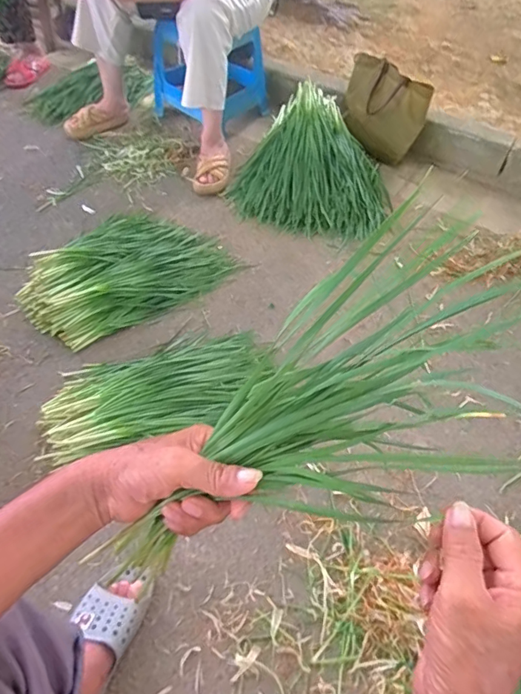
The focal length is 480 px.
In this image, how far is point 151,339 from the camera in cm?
114.0

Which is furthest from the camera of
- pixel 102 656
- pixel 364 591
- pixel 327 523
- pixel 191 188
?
pixel 191 188

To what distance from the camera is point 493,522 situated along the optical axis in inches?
12.96

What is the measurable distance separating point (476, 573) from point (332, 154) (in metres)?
1.342

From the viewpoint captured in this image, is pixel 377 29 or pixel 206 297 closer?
pixel 206 297

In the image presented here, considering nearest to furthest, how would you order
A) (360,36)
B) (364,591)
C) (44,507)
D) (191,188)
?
(44,507), (364,591), (191,188), (360,36)

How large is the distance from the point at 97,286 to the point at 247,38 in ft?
3.370

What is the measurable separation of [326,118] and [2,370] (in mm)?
1160

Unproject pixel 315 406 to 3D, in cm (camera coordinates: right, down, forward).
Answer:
(4.1, 4.4, 35.4)

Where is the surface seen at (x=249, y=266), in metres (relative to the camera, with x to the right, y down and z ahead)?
(-0.030, -0.220, 1.302)

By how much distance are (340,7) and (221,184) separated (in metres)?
1.427

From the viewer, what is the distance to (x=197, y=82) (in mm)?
1347

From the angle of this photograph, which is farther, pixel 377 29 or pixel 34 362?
pixel 377 29

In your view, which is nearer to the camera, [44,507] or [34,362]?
[44,507]

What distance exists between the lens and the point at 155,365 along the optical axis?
1025 mm

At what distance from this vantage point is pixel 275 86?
1.710m

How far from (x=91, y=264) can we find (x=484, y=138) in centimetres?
127.5

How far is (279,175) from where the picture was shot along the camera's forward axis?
1.414 m

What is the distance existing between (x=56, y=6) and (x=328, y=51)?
3.915ft

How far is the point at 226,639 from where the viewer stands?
0.779m

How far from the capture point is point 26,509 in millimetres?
352

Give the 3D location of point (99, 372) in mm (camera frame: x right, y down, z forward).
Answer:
(-340, 53, 1013)

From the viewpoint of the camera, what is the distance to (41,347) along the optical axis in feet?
3.643
